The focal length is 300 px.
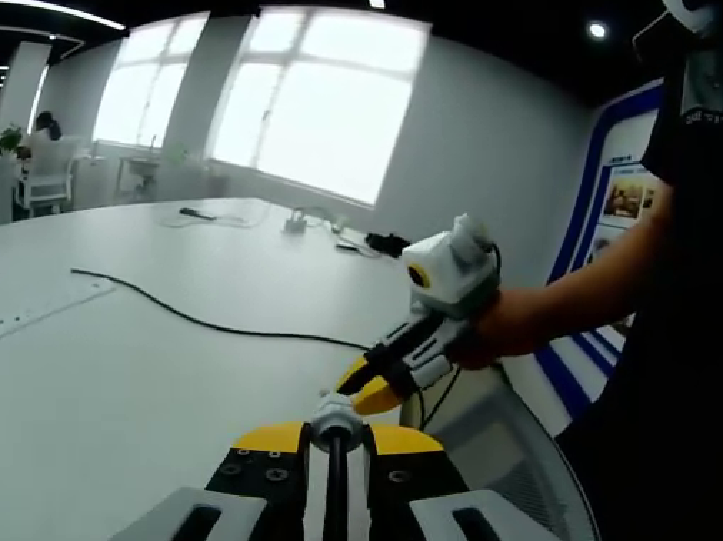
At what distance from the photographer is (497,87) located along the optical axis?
6.374 ft

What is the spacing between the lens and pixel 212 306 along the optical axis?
0.543 meters

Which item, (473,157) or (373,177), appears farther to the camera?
(373,177)

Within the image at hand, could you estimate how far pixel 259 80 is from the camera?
238.6 cm

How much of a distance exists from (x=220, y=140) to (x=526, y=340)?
3131mm

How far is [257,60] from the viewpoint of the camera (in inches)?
92.17

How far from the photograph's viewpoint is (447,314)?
0.886 ft

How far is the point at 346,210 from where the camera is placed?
8.021 feet

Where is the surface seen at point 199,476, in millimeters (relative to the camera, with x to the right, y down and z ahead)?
(-160, 207, 220)

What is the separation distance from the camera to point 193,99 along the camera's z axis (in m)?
2.507

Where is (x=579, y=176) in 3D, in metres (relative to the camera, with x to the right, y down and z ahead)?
(1.774, -0.780, 1.898)

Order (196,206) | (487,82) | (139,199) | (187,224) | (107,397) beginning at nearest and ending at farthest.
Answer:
1. (107,397)
2. (187,224)
3. (196,206)
4. (487,82)
5. (139,199)

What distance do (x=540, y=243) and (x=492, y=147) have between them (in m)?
0.828

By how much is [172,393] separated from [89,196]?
3.631 meters

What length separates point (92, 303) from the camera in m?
0.378

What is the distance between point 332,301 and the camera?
0.771 m

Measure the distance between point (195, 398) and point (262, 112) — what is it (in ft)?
9.147

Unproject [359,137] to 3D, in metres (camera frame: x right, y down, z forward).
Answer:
(-0.001, -1.093, 2.325)

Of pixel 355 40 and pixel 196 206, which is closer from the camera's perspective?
pixel 196 206

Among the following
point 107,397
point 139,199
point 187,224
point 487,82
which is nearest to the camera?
point 107,397

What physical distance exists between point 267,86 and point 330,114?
2.435 ft

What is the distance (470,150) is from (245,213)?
170.9 cm
